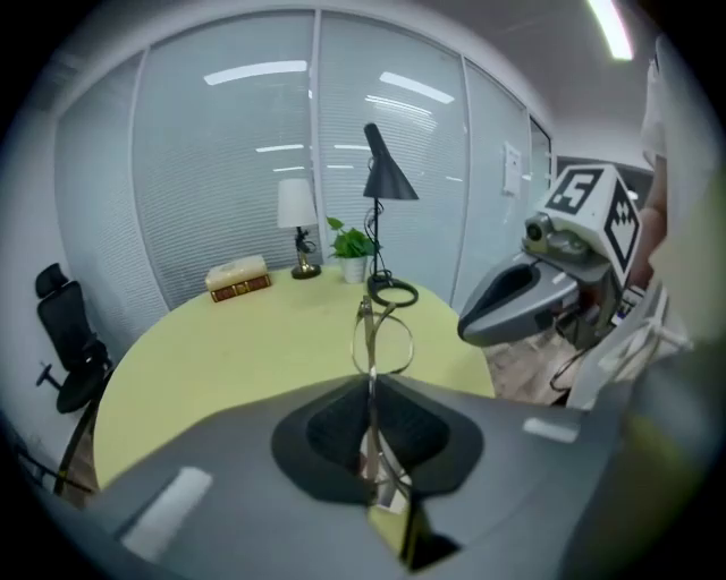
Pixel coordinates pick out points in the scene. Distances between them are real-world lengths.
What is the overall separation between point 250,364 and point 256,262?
437 mm

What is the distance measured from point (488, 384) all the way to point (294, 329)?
41.3cm

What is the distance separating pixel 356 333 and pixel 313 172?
84.3 cm

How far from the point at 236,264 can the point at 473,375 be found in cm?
81.3

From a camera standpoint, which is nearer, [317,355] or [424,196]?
[317,355]

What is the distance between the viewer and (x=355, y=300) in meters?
0.505

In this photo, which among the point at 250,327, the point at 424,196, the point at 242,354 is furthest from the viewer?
the point at 424,196

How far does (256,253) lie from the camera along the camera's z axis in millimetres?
819

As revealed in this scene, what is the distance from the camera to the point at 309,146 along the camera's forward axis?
2.312 feet

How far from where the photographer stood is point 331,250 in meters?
0.958

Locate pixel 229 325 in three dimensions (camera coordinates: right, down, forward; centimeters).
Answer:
(-37.1, 10.3, 38.7)

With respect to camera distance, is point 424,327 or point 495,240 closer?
point 424,327

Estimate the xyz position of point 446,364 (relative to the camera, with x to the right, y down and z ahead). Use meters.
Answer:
(0.147, 0.140, 0.281)

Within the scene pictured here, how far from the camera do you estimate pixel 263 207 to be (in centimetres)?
75.1

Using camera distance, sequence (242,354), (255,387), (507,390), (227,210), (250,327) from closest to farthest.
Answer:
(255,387) → (242,354) → (250,327) → (227,210) → (507,390)

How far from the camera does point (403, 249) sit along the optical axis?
1.033m

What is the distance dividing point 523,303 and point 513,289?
48 millimetres

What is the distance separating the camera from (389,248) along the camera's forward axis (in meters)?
1.007

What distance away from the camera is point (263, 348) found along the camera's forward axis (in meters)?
0.322

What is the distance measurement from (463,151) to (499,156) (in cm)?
42.0

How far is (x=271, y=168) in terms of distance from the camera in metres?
0.689

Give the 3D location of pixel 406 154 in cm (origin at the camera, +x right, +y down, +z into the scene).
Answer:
(23.4, -77.3, 82.4)

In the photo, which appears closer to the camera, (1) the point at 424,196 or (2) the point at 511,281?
(2) the point at 511,281
